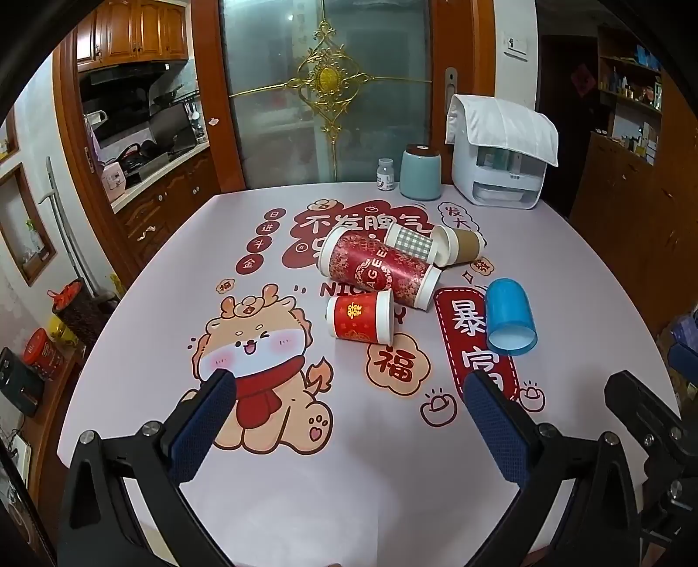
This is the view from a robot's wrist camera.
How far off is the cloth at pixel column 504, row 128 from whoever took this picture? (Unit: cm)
46.7cm
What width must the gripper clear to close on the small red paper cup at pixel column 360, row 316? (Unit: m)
0.082m
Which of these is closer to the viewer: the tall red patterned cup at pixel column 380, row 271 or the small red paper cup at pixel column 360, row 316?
The small red paper cup
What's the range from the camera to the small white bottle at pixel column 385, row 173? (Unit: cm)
68.1cm
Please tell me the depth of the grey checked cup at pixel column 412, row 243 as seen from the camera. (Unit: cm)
41.7cm
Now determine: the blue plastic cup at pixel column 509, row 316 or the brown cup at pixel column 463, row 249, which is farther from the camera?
The brown cup
